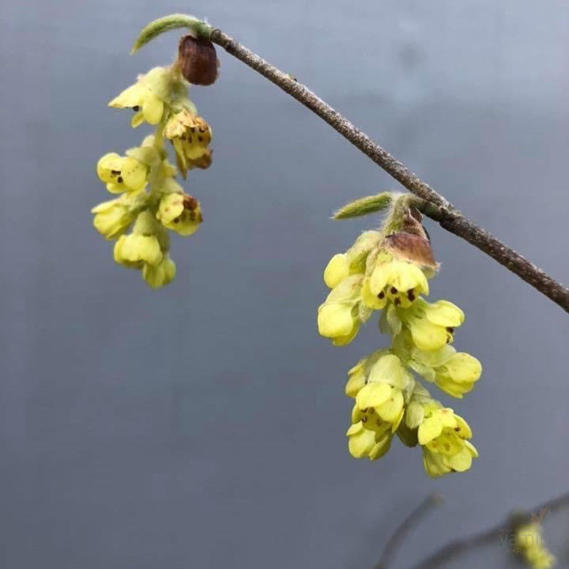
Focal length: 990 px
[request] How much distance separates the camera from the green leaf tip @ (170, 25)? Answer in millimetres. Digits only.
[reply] 136
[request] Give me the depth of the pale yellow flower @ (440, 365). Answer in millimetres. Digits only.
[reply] 131
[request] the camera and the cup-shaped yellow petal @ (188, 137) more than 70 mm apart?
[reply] yep
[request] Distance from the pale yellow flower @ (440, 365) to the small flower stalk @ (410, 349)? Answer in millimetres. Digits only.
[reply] 4
